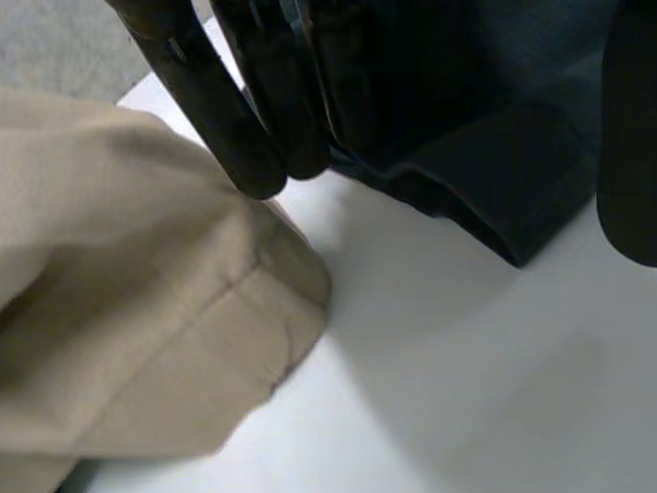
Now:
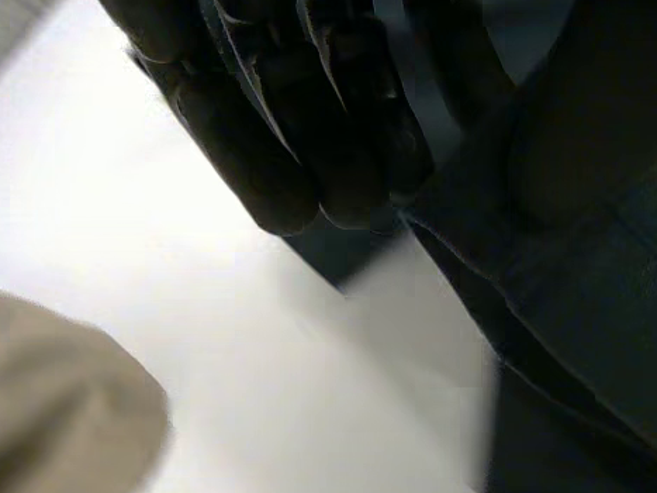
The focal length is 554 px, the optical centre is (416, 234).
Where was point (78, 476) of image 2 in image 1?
[186, 342]
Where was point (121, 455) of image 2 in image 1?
[251, 335]
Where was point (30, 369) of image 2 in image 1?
[164, 158]
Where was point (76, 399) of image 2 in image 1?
[212, 223]
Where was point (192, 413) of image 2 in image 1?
[360, 310]
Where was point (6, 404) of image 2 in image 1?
[117, 186]
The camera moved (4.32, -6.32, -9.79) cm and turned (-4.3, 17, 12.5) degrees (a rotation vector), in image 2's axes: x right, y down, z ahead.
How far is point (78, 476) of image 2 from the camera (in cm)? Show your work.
In image 1: (186, 342)
Lens distortion: small
Without the rotation = (186, 342) rotated by (4.3, -17, -12.5) degrees = (-1, 390)
Disparity in y = 390 - 476 = -86 px
Pixels from centre = 390 - 234 = 156 px
Depth = (focal length * move down - pixels from centre * move ahead) / disparity = (554 * (-6.32) - 156 * (-9.79)) / (-86) = (-3501.28 - (-1527.24)) / (-86) = -1974.04 / (-86) = 23.0 cm
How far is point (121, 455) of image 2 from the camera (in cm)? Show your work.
In image 1: (251, 335)
Lens distortion: small
Without the rotation = (251, 335) rotated by (4.3, -17, -12.5) degrees = (80, 360)
Disparity in y = 360 - 455 = -95 px
Pixels from centre = 360 - 234 = 126 px
Depth = (focal length * move down - pixels from centre * move ahead) / disparity = (554 * (-6.32) - 126 * (-9.79)) / (-95) = (-3501.28 - (-1233.54)) / (-95) = -2267.74 / (-95) = 23.9 cm
